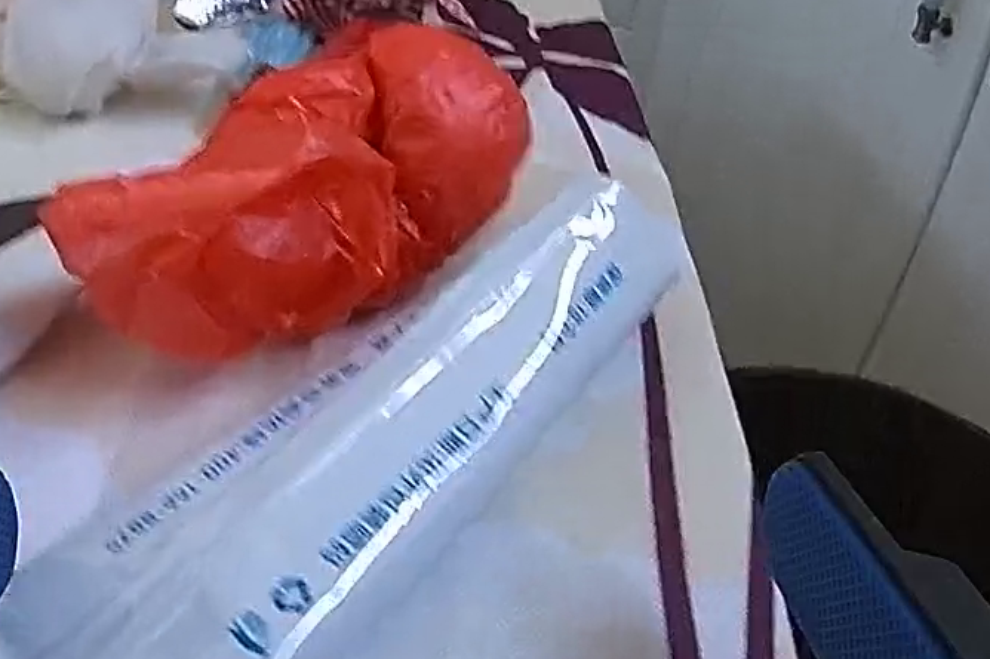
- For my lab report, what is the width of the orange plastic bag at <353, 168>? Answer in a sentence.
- It's about 1.7 inches across.
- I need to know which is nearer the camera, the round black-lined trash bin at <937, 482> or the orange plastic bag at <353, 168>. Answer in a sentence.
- That would be the orange plastic bag.
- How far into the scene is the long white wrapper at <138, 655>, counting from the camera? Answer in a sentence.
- The depth is 4.1 inches.
